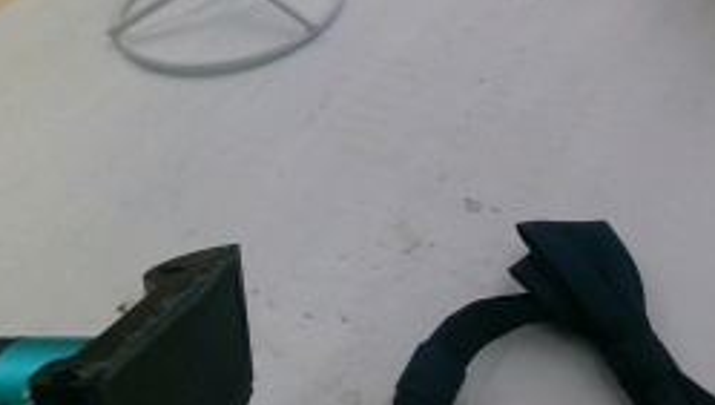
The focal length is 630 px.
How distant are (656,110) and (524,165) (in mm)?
73

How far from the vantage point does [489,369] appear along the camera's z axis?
0.212 m

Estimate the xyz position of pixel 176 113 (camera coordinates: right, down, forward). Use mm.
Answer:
(-90, -44, 336)

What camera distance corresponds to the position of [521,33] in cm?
33.8

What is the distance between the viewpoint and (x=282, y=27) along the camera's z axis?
375mm

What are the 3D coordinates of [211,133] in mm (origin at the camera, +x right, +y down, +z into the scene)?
(-70, -33, 321)

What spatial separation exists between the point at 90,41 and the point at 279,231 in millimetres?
201

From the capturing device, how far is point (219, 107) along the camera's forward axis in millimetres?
334

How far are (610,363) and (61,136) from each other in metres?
0.283

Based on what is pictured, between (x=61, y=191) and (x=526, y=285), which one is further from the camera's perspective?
(x=61, y=191)

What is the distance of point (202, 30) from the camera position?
385 mm

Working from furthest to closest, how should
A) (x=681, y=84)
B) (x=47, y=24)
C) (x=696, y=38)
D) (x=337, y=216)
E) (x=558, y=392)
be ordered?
(x=47, y=24)
(x=696, y=38)
(x=681, y=84)
(x=337, y=216)
(x=558, y=392)

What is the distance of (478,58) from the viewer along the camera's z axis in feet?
1.078

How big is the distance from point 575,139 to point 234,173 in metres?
0.158

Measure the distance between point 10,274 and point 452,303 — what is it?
0.186m

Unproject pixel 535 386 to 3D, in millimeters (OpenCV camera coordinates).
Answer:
(61, 63, 205)

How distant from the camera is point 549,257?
0.664 ft

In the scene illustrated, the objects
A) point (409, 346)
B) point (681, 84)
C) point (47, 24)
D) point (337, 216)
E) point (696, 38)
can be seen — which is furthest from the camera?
point (47, 24)

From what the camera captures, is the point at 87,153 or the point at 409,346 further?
the point at 87,153

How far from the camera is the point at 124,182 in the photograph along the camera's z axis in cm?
30.7

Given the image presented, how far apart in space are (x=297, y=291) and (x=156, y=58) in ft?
0.618

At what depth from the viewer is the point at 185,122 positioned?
331mm

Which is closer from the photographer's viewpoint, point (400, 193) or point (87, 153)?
point (400, 193)
